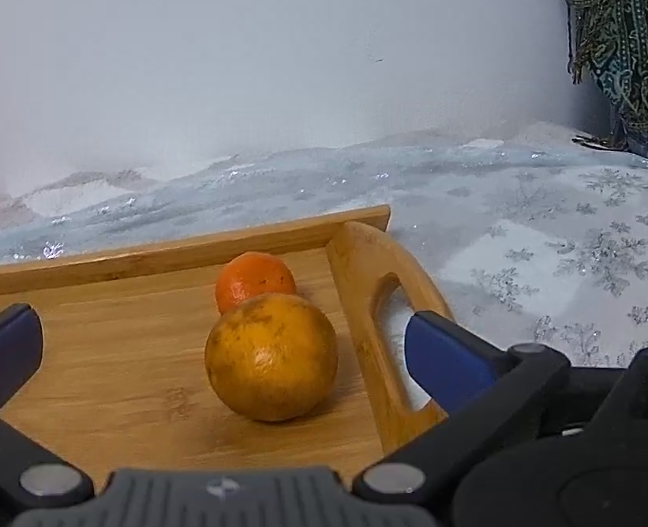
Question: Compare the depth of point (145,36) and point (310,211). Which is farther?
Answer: point (145,36)

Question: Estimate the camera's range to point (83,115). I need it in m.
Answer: 0.599 m

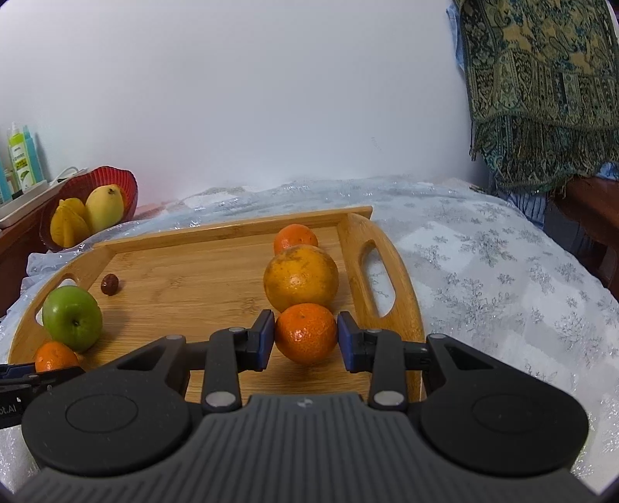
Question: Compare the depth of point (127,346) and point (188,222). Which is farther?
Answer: point (188,222)

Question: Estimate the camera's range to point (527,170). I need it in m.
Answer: 0.441 m

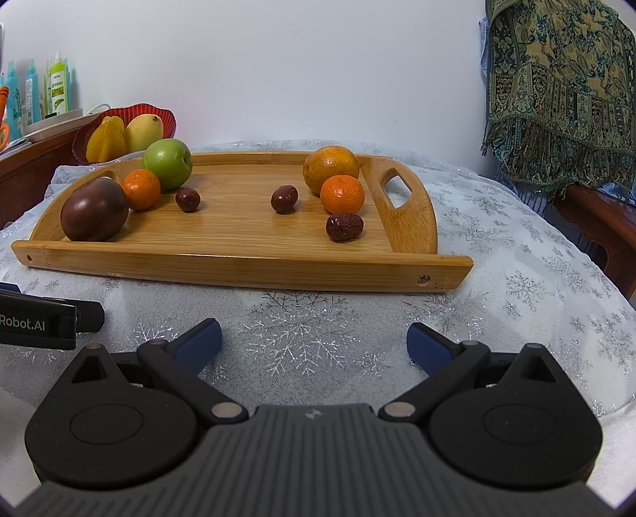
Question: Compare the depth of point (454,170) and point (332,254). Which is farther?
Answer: point (454,170)

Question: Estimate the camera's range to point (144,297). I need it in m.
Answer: 0.169 m

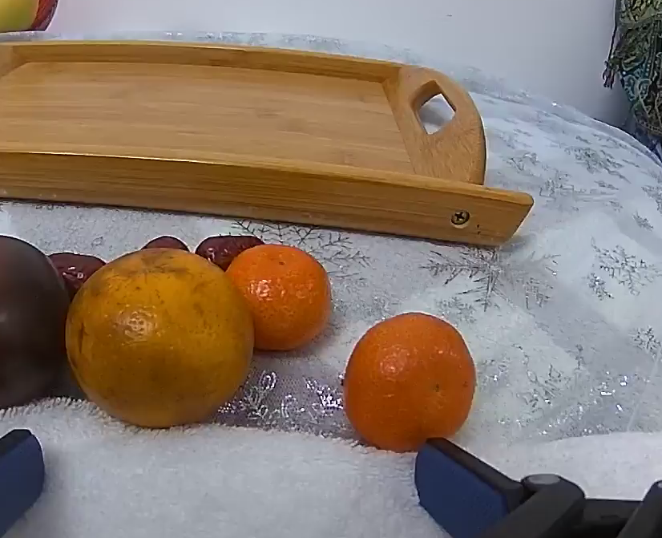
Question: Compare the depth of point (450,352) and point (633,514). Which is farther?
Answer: point (450,352)

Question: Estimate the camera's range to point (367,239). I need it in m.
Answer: 0.256 m

